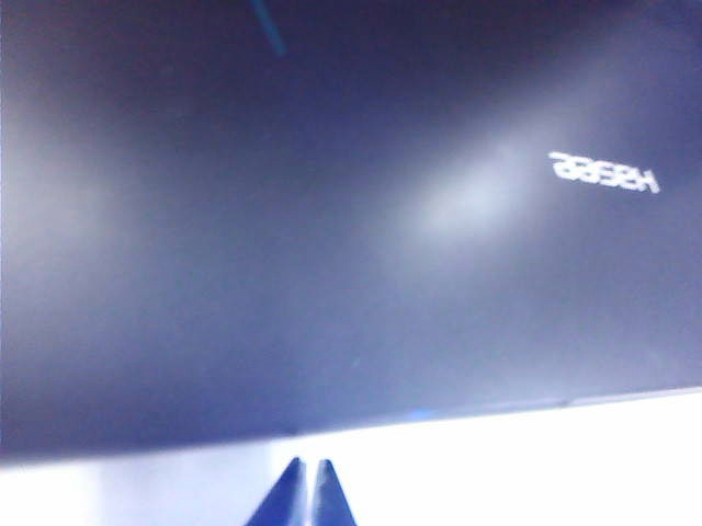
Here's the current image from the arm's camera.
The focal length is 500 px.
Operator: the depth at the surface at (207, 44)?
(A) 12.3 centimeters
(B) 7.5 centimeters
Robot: A
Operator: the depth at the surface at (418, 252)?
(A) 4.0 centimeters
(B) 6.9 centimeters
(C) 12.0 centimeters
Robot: C
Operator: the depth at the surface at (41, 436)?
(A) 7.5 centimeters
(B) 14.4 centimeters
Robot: A
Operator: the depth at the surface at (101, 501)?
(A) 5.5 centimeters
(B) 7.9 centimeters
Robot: B
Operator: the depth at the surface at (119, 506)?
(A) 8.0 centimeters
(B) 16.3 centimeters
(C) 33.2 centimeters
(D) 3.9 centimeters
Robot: A
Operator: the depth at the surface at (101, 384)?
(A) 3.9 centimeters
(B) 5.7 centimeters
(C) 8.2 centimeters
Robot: C
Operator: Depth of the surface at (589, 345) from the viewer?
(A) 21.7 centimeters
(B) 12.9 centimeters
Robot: B
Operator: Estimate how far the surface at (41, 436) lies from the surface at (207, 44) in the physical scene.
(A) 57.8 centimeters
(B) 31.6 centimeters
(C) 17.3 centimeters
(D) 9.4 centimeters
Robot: D
